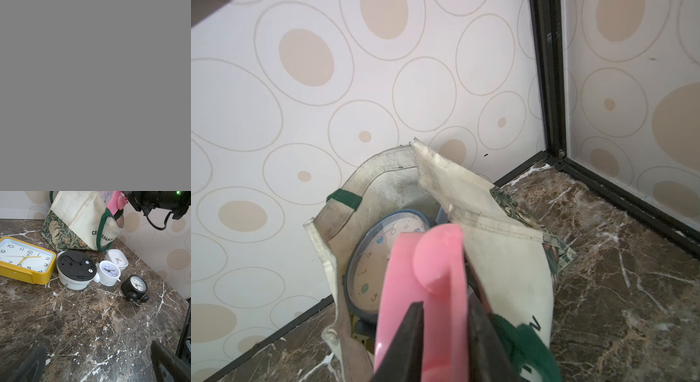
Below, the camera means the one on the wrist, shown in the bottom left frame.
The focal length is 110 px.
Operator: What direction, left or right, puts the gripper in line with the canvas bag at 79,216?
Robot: Left!
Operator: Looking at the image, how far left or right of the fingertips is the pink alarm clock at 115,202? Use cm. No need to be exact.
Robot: My estimate is 6 cm to the right.
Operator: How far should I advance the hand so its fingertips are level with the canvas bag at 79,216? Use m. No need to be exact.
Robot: Around 0.36 m to go.
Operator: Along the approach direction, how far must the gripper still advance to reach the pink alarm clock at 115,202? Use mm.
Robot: Roughly 378 mm ahead of the tips.
